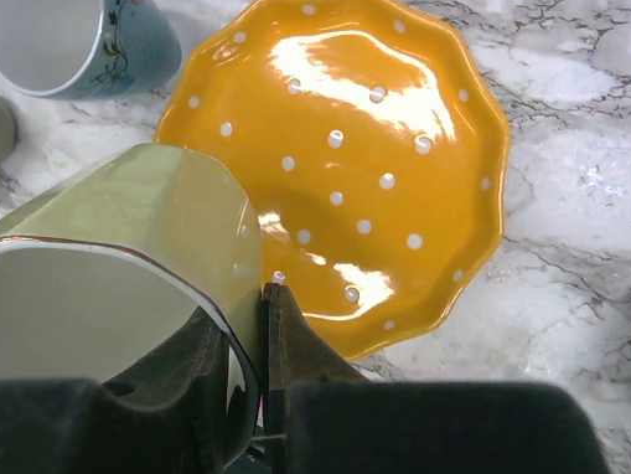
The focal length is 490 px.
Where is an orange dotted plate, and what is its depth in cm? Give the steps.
Pixel: (348, 109)
Edges: (246, 10), (464, 286)
Apparent size = √((464 - 246)² + (286 - 10)²) = 352 px
Actual size ≈ 18.1 cm
Depth = focal length × actual size / apparent size = 490 × 18.1 / 352 = 25.2 cm
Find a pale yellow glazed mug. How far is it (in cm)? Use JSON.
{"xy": [92, 272], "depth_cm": 14.6}
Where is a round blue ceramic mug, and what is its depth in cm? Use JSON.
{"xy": [70, 29], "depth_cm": 30.4}
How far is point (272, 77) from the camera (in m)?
0.269
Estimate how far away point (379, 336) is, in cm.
25.6
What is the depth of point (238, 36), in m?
0.266
